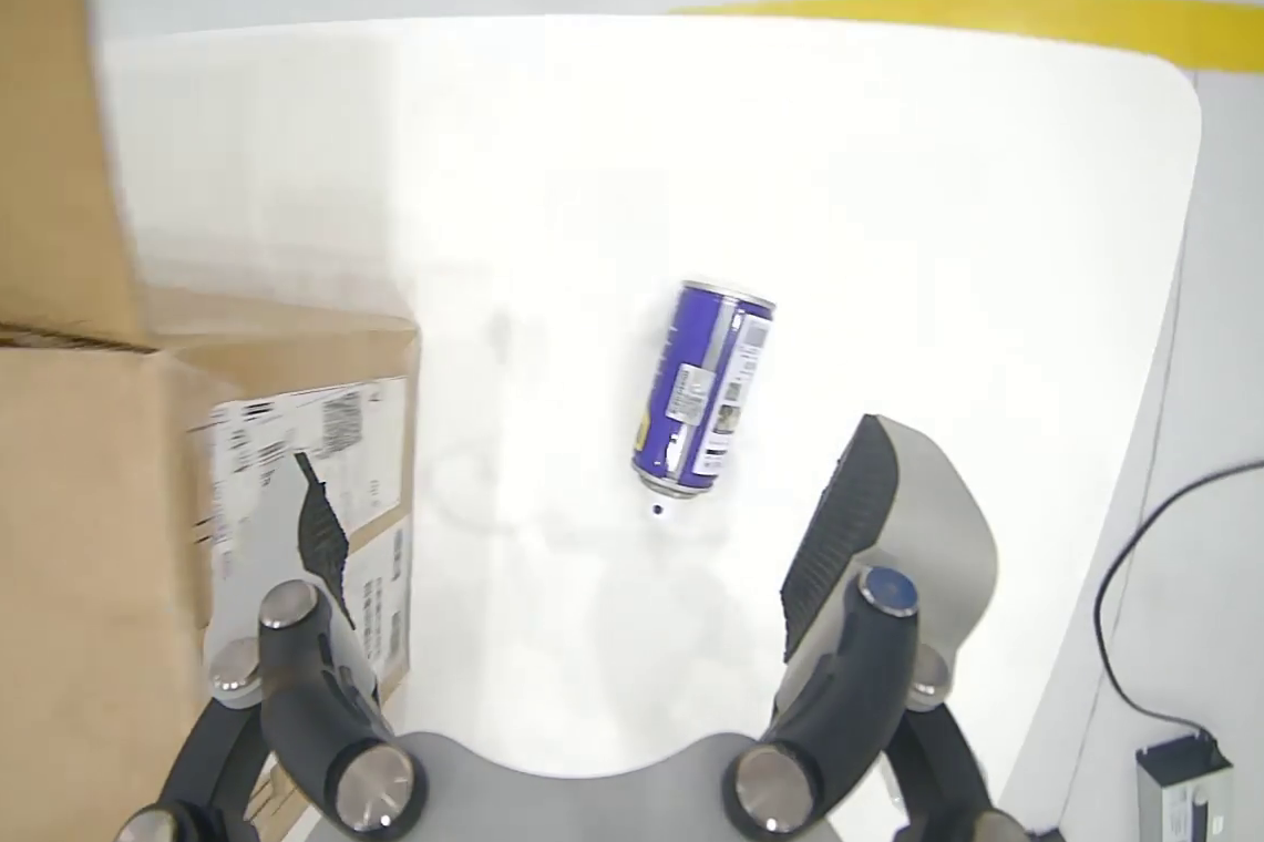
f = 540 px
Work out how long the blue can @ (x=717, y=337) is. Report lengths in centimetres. 9.9 cm.
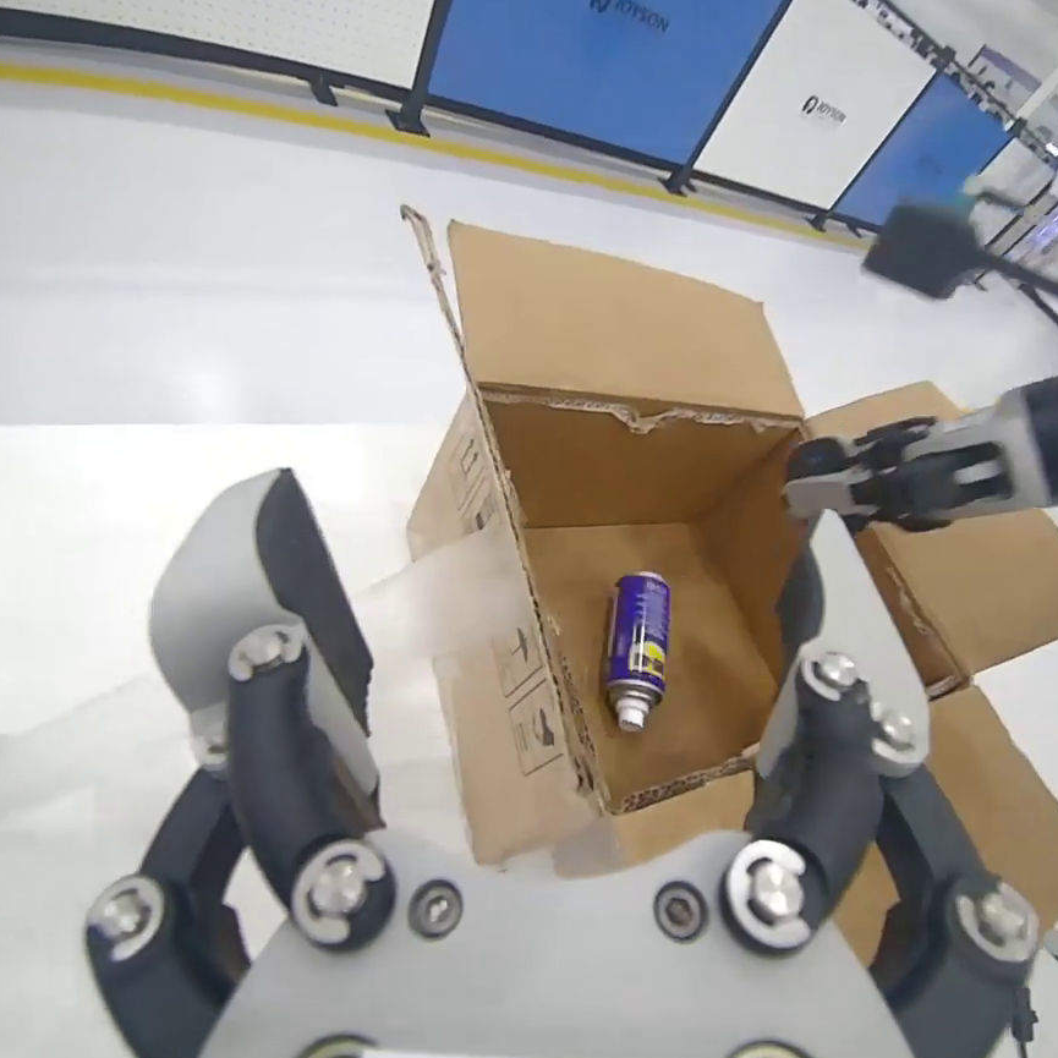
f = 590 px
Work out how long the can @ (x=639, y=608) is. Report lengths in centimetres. 11.8 cm.
